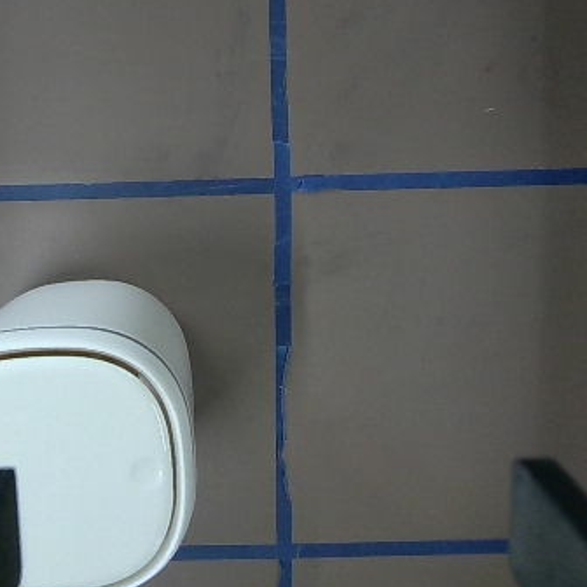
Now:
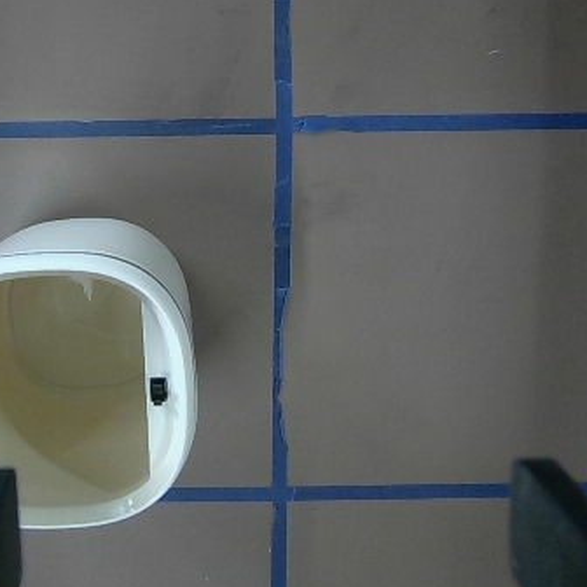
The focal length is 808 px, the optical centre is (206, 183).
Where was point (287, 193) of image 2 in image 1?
[287, 251]
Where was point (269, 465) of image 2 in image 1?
[274, 523]
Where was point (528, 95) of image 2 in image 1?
[525, 151]
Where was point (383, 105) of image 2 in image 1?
[381, 164]
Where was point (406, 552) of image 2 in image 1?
out of view
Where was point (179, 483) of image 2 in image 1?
[186, 542]
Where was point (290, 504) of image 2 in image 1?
[295, 561]
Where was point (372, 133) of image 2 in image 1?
[371, 192]
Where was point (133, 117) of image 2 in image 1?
[133, 179]
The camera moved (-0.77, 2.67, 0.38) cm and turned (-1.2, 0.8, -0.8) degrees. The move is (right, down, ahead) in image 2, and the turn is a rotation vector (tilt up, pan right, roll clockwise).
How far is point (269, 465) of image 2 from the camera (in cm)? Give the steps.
In image 1: (274, 523)
Lens distortion: small
Without the rotation = (274, 523) rotated by (1.2, -0.8, 0.8) degrees = (258, 504)
Disparity in y = 504 - 465 = 39 px
Pixels from centre = 504 - 183 = 321 px
Depth = (focal length * move down - pixels from centre * move ahead) / disparity = (808 * 2.67 - 321 * 0.38) / 39 = (2157.36 - 121.98) / 39 = 2035.38 / 39 = 52.2 cm
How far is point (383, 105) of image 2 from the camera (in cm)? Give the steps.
In image 1: (381, 164)
Lens distortion: small
Without the rotation = (381, 164) rotated by (1.2, -0.8, 0.8) degrees = (370, 149)
Disparity in y = 149 - 105 = 44 px
Pixels from centre = 149 - 183 = -34 px
Depth = (focal length * move down - pixels from centre * move ahead) / disparity = (808 * 2.67 - (-34) * 0.38) / 44 = (2157.36 - (-12.92)) / 44 = 2170.28 / 44 = 49.3 cm
